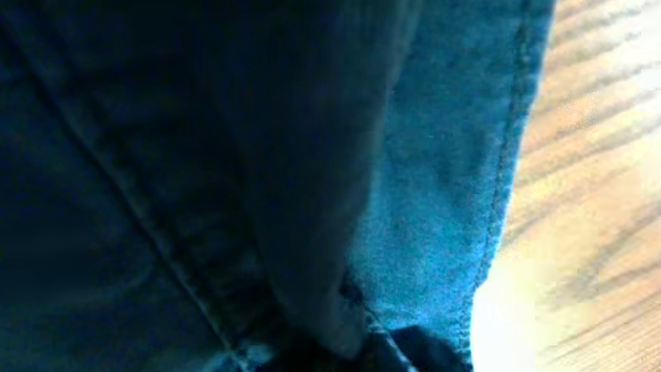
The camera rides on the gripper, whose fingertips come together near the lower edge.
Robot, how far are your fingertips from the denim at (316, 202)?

37 mm.

